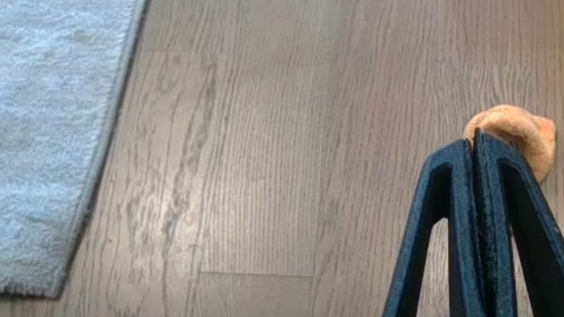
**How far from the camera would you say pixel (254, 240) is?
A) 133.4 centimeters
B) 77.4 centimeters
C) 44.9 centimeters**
B) 77.4 centimeters

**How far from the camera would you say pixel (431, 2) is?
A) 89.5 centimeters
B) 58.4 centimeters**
A) 89.5 centimeters

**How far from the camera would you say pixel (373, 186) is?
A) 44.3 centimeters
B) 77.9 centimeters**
B) 77.9 centimeters

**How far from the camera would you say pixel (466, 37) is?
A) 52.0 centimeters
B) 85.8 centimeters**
B) 85.8 centimeters

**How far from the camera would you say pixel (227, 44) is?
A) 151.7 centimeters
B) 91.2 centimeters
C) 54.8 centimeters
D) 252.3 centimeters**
B) 91.2 centimeters

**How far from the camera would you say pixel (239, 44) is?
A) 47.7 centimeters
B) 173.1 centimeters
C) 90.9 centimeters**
C) 90.9 centimeters

